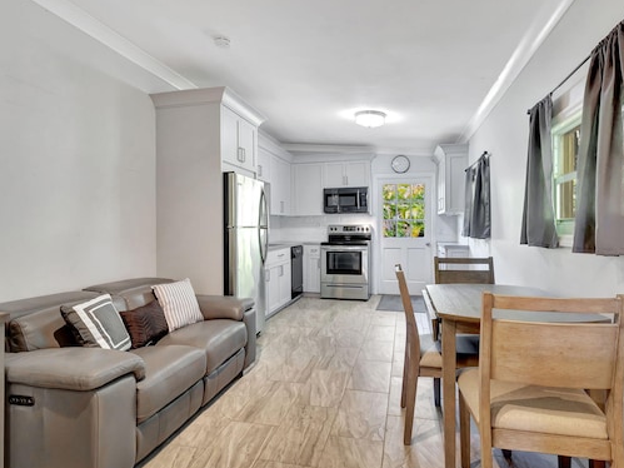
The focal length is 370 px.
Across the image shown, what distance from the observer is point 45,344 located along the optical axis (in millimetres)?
1993

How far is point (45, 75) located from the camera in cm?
240

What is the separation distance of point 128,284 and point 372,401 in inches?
79.7

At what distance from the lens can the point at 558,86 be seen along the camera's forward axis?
91.6 inches

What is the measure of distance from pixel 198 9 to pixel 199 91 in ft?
3.03

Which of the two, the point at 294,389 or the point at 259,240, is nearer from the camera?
the point at 294,389

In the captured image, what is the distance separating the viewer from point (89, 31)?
2.67 m

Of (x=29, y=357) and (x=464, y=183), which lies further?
(x=464, y=183)

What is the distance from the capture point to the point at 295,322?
4753mm

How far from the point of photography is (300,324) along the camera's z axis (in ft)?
15.2

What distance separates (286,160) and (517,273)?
4287 mm

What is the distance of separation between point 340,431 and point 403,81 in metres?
3.12

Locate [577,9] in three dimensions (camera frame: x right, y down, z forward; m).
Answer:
(1.52, -1.29, 2.15)

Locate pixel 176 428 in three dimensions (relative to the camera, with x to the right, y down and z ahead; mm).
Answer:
(-778, 1120, 2154)

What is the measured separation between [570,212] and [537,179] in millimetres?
287

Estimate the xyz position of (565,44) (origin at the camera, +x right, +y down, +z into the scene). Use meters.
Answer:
(1.56, -1.16, 2.30)

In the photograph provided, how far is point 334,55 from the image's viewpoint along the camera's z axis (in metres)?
3.14

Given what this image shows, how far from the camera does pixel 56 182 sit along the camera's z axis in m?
2.48

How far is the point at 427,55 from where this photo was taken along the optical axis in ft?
10.3

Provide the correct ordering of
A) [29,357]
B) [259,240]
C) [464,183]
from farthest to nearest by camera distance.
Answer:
[464,183]
[259,240]
[29,357]

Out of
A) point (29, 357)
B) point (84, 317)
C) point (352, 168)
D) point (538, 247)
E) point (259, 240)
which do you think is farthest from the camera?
point (352, 168)

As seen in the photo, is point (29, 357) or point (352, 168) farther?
point (352, 168)

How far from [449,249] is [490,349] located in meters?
4.12
